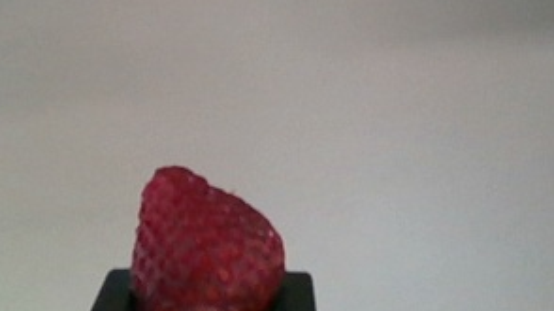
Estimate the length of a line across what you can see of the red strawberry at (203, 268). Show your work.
Actual size ~ 3.1 cm
Opposite edges: (132, 257), (281, 281)
Size in pixels = sqrt((281 - 132)**2 + (281 - 257)**2) = 151 px
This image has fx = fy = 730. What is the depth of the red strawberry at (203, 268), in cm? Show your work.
Depth = focal length * actual size / size in pixels = 730 * 3.1 / 151 = 15.0 cm
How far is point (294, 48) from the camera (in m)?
0.341
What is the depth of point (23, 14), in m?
0.361
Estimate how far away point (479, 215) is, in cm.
37.6
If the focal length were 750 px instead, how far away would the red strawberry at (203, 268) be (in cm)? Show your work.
Depth = focal length * actual size / size in pixels = 750 * 3.1 / 151 = 15.4 cm
